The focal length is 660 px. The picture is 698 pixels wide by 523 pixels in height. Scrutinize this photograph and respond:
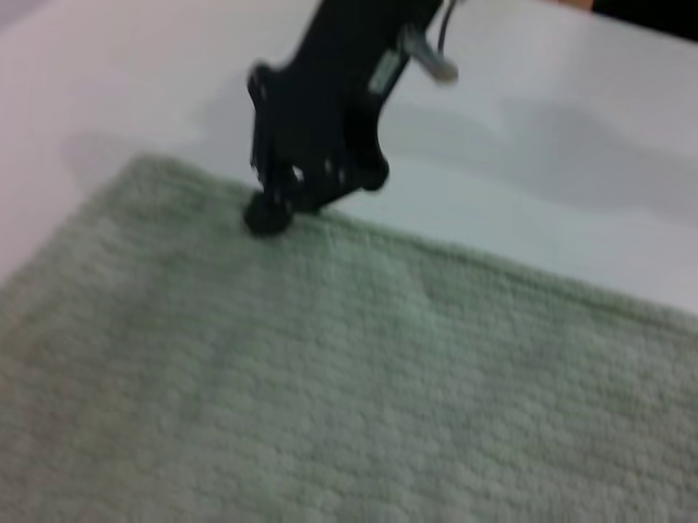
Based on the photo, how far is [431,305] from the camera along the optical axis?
1.031 ft

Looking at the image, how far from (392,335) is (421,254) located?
57mm

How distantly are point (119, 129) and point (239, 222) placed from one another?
101 millimetres

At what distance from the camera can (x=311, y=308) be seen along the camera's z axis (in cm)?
30.1

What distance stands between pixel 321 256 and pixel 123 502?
0.474 ft

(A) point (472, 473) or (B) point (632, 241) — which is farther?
(B) point (632, 241)

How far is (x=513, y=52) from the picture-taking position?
0.525m

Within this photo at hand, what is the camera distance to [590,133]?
0.457 metres

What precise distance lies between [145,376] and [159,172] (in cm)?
12.5

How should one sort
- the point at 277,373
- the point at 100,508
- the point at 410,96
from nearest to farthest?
the point at 100,508
the point at 277,373
the point at 410,96

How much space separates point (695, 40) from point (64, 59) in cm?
55.9

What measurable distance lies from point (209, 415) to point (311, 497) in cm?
5.0

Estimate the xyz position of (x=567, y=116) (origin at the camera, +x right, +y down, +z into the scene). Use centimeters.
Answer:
(15.8, -10.4, 46.9)

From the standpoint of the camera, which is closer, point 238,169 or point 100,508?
point 100,508

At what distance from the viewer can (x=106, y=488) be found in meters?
0.230

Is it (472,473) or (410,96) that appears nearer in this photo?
(472,473)

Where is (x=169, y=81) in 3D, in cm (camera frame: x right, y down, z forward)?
(-10.7, -11.4, 41.7)

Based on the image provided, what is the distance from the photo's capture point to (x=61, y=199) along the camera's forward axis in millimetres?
328

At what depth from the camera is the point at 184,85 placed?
1.363 ft

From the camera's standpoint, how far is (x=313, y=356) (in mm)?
283

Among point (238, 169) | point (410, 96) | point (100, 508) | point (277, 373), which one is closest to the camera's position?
point (100, 508)

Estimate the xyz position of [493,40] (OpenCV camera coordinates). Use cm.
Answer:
(12.1, -17.9, 53.5)

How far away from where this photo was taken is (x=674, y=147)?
1.518ft
